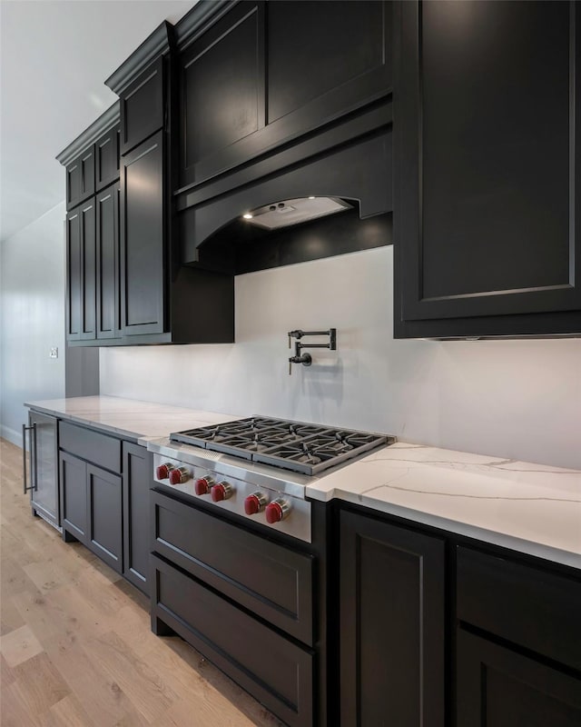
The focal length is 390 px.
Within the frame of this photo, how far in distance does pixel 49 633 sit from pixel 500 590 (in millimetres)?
2024

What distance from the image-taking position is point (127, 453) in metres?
1.94

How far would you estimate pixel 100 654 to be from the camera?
5.58 ft

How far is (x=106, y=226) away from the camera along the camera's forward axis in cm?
261

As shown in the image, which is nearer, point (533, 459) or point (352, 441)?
point (533, 459)

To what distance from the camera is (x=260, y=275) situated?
221cm

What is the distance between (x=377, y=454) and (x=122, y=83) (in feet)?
8.13

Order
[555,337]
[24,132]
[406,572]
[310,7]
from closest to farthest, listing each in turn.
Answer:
[406,572] → [555,337] → [310,7] → [24,132]

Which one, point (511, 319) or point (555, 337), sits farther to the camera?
point (555, 337)

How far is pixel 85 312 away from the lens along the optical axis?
2863 millimetres

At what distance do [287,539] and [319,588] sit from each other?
0.54 ft

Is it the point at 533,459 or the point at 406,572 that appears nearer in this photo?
the point at 406,572

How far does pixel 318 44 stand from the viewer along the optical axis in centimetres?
143

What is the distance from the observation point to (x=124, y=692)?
150 centimetres

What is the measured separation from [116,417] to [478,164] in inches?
85.0

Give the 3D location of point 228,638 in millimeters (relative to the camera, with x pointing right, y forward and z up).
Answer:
(-227, 1423, -1001)

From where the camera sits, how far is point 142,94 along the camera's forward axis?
2164 mm

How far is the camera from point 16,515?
3121 mm

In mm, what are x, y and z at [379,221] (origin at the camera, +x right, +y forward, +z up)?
(380, 1676, 610)

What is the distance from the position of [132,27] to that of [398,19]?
1453 mm

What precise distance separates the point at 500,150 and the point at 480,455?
0.99 metres

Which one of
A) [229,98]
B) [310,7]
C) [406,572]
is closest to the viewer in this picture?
[406,572]

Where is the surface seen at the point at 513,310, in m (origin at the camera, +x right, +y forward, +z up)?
(0.57, 1.01, 0.14)
